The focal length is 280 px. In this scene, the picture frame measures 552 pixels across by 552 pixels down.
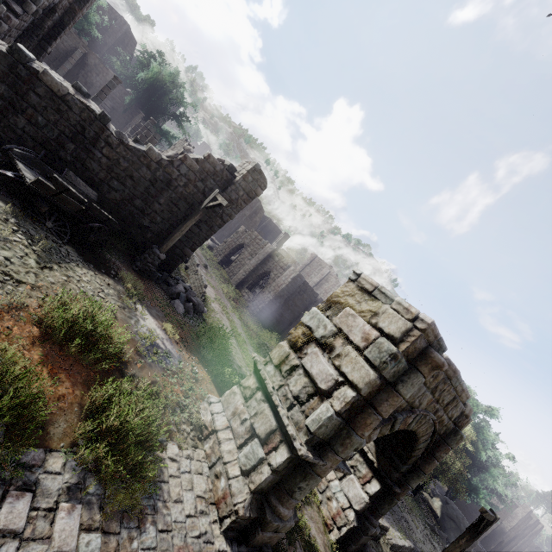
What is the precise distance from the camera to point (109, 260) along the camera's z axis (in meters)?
10.0

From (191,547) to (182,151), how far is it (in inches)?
511

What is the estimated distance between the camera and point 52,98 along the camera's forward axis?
925cm

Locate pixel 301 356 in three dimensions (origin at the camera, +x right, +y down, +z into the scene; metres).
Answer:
(0.66, 2.09, 7.15)

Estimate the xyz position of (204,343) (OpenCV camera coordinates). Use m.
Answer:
(-2.90, 2.76, 11.25)

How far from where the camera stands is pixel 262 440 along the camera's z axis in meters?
6.36

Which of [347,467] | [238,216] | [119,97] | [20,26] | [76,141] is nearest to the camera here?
[347,467]

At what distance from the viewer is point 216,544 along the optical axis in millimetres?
5270

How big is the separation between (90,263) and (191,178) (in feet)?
19.2

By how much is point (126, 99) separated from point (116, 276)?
31.6 m

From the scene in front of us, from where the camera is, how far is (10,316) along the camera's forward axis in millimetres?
5012

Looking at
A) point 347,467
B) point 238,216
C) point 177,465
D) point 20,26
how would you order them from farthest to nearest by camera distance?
point 238,216
point 20,26
point 347,467
point 177,465

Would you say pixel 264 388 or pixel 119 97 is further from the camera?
pixel 119 97

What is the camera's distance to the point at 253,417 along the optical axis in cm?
680

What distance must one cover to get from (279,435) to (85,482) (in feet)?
11.9

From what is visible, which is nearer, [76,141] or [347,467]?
[347,467]

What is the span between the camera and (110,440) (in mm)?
4676

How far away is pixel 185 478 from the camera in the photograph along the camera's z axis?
5.85 metres

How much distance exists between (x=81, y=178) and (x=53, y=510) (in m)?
10.8

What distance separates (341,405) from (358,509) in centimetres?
614

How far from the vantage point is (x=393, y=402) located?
6.01 meters

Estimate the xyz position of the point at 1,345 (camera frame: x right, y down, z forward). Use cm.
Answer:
(-458, 116, 460)

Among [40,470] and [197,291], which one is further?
[197,291]
